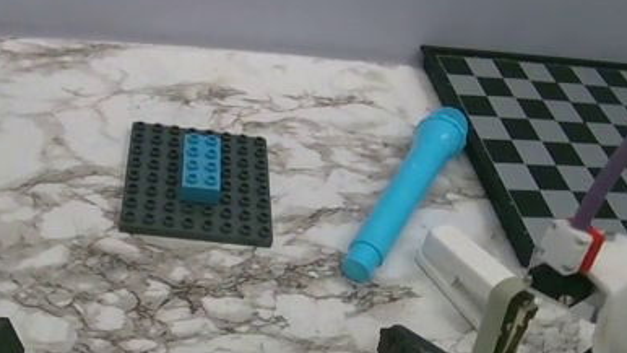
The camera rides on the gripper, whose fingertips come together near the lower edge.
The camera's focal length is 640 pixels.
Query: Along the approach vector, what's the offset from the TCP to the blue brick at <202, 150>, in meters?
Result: about 0.347 m
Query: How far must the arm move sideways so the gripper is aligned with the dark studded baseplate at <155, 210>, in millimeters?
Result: 49 mm left
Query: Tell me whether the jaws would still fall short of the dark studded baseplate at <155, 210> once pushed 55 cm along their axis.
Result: no
